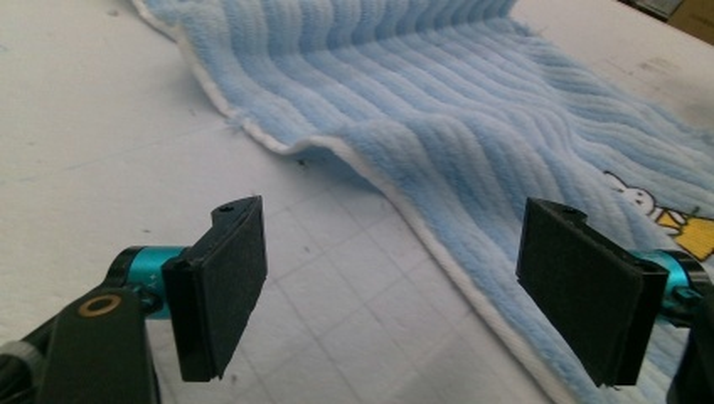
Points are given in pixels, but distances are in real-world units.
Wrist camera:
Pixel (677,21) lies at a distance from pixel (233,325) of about 3222 mm.
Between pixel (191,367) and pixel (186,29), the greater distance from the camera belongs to pixel (186,29).
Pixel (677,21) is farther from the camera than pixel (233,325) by 2203 mm.
